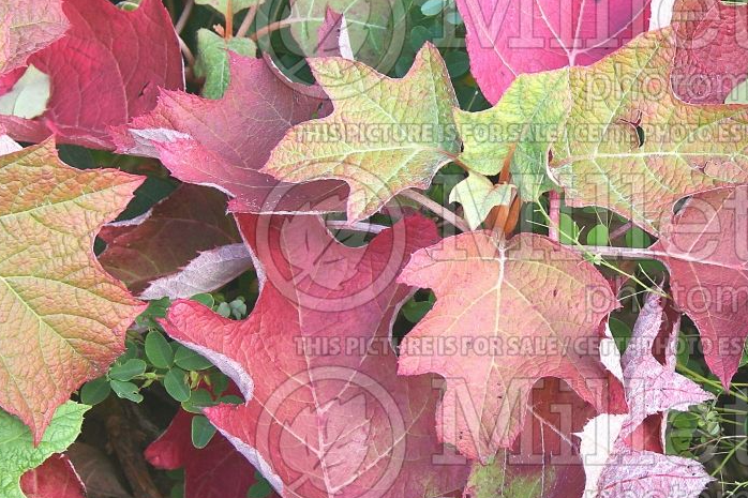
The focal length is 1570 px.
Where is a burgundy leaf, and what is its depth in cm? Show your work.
Location: (234, 139)
Edge pixels: (133, 120), (345, 186)
Size in the image = √((345 - 133)² + (186 - 120)²) = 222 px
Real size ≈ 9.5 cm
Depth = focal length × real size / size in the image = 1570 × 9.5 / 222 = 67.2 cm
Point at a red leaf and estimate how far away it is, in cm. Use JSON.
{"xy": [327, 382], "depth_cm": 67.6}
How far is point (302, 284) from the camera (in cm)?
68.0
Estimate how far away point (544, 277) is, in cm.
63.5
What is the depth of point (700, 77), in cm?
68.9
